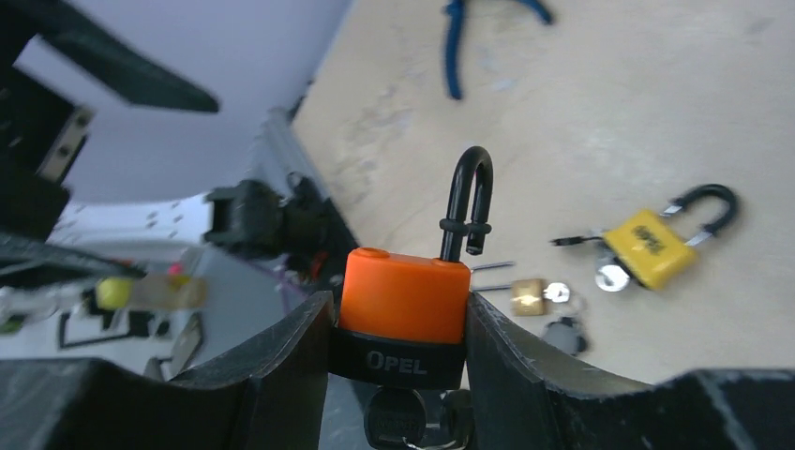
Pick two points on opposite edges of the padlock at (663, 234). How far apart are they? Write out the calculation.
True span: about 4.3 cm
Edges: (649, 210), (683, 269)
Apparent span = sqrt((683 - 649)^2 + (269 - 210)^2) = 68 px
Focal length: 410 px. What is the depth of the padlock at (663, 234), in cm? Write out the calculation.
Distance from the camera = focal length * true span / apparent span = 410 * 4.3 / 68 = 25.9 cm
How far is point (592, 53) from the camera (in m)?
0.336
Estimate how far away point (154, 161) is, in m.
0.683
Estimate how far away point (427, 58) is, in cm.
47.3
